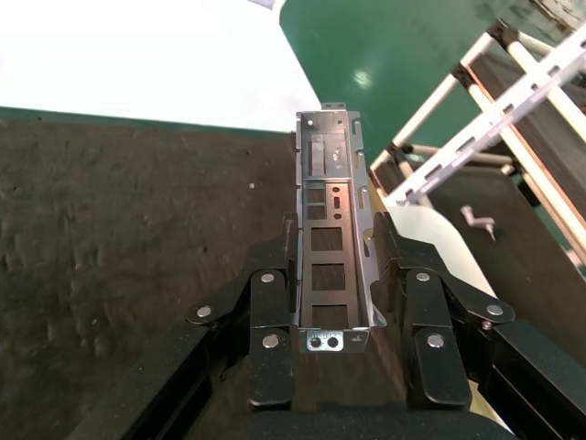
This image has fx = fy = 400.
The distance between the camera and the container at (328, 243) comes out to 164 millimetres.
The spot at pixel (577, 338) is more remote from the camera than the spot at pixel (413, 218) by 629 millimetres.
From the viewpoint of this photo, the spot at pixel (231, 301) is 113 millimetres away.
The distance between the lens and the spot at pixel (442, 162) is 437 millimetres.
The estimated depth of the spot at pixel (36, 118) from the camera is 251 millimetres.
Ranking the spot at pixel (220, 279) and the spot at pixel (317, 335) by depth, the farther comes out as the spot at pixel (220, 279).
